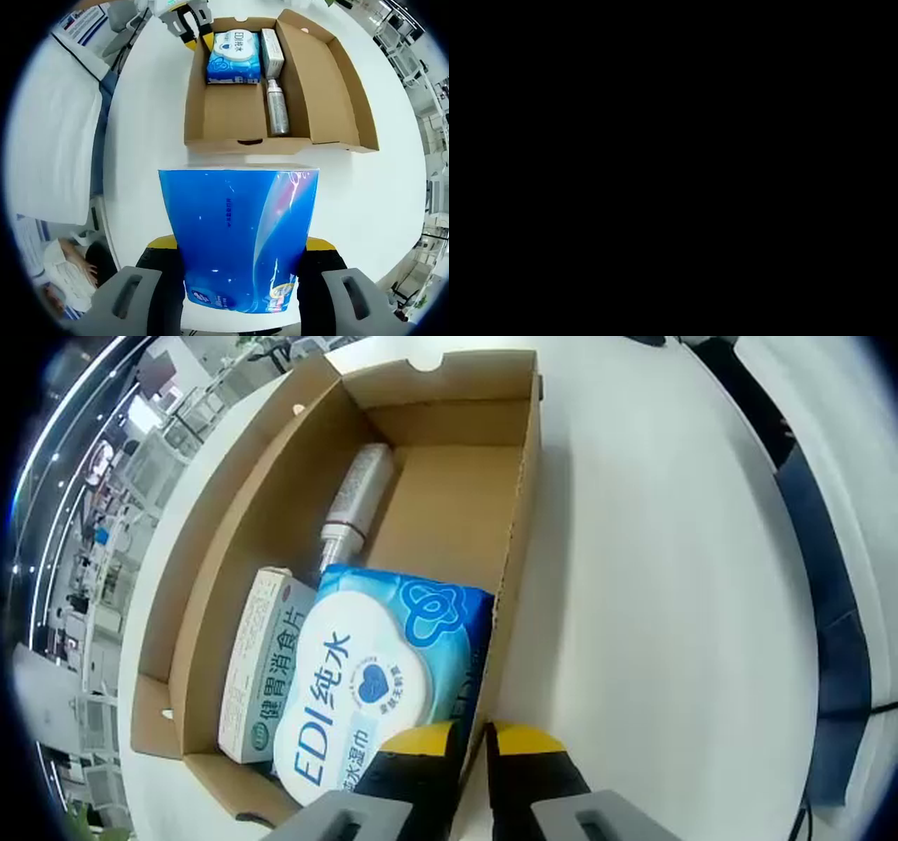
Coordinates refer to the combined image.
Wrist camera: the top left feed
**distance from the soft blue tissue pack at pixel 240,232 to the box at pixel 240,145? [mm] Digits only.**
120

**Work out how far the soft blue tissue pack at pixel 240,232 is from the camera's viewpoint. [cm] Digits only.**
7.2

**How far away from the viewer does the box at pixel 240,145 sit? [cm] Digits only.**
17.5

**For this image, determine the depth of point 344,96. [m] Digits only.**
0.193

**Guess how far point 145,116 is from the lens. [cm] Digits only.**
28.0

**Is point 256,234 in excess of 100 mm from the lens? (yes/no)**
No.

